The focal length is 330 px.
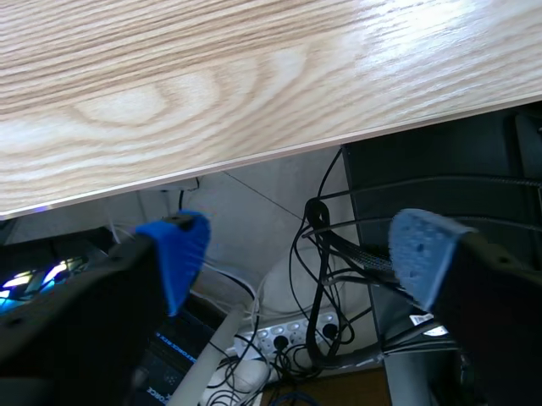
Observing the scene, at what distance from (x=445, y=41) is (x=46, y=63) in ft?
0.474

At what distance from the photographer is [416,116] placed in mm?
112

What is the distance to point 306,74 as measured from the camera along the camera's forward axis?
115 millimetres

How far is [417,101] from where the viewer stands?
11.1cm

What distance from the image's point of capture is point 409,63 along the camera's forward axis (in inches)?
4.35

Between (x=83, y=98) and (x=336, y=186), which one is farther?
(x=336, y=186)

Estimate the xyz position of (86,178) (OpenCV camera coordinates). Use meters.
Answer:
(-0.072, -0.012, 0.127)

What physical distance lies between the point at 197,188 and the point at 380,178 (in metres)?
0.622

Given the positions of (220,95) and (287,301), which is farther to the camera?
(287,301)

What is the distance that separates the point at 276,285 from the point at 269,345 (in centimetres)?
15.4

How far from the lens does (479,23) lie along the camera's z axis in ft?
0.352

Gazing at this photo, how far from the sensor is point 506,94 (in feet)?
0.354

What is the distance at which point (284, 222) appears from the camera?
0.854m

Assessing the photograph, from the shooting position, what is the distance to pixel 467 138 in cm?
32.3

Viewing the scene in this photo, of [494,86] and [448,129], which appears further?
[448,129]

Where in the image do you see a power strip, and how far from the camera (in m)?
(288, 347), 0.849 m

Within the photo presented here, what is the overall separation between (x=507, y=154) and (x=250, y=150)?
308 millimetres

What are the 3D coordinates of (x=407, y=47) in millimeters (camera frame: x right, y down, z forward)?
(45, -54, 110)
